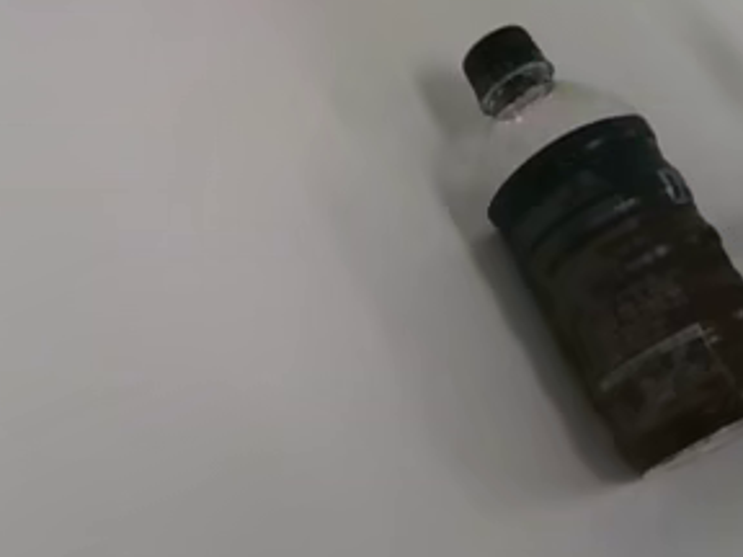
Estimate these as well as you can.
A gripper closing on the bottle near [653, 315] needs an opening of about 6.6cm.
